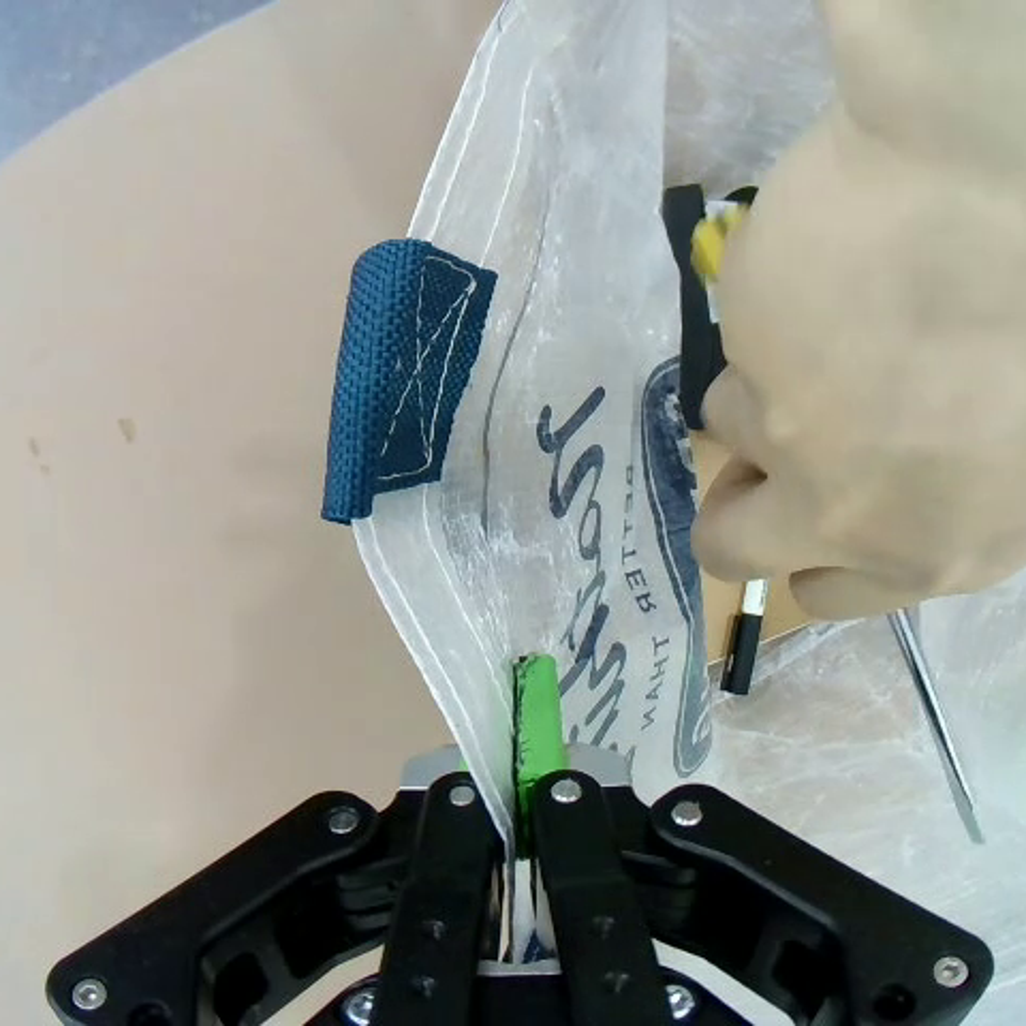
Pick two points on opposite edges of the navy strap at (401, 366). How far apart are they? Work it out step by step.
Physical span ≈ 3.9 cm
Endpoints: (364, 517), (431, 247)
Apparent span = √((431 - 364)² + (517 - 247)²) = 278 px
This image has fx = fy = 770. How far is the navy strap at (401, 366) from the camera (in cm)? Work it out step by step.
Distance = focal length × physical span / apparent span = 770 × 3.9 / 278 = 10.8 cm
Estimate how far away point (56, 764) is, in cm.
35.8
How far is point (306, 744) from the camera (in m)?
0.370
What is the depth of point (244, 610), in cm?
36.3
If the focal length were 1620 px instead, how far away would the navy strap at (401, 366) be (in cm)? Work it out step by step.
Distance = focal length × physical span / apparent span = 1620 × 3.9 / 278 = 22.7 cm
